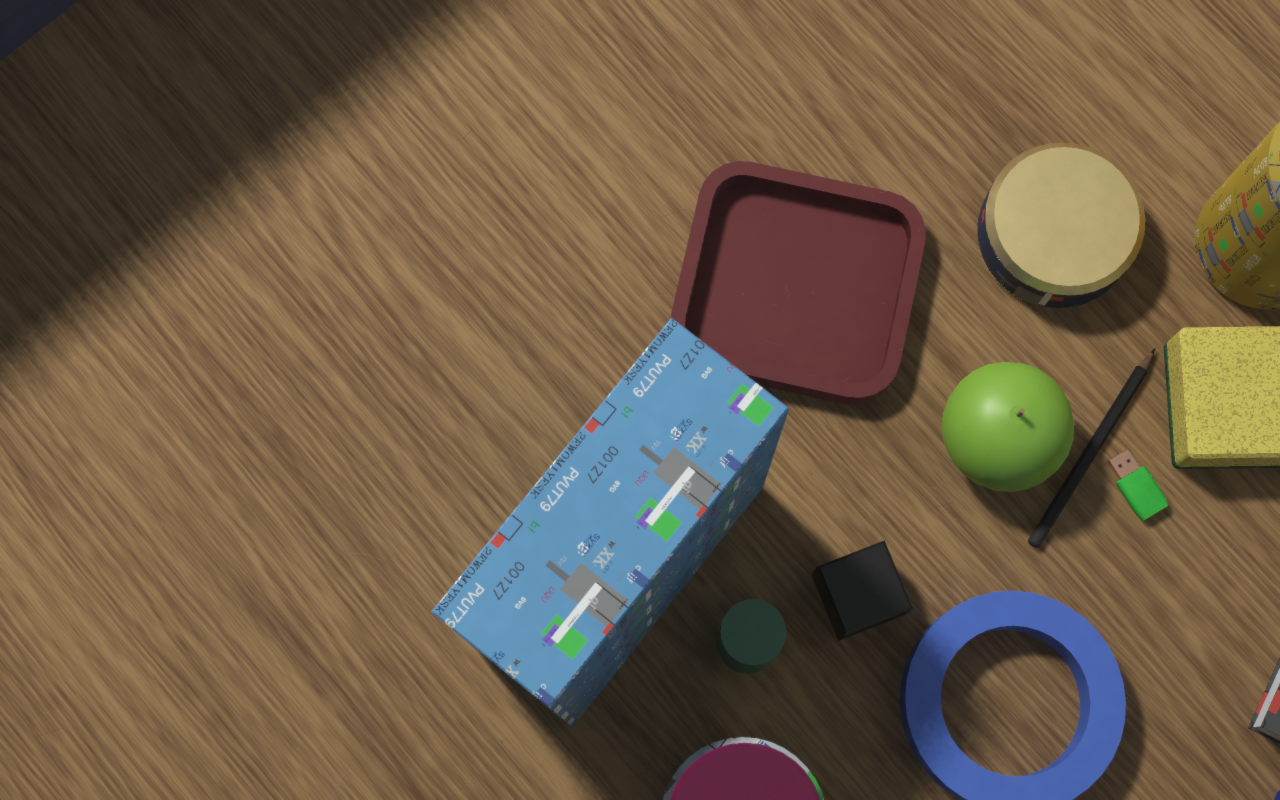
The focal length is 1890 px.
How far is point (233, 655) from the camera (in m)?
1.00
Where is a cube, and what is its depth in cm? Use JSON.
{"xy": [861, 590], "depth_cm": 96.2}
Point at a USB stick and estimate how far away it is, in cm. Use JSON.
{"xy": [1137, 486], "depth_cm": 100.2}
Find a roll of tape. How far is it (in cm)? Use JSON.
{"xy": [1082, 663], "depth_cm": 96.7}
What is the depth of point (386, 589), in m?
1.00
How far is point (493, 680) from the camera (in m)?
0.99
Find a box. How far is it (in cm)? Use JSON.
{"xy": [618, 523], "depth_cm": 79.8}
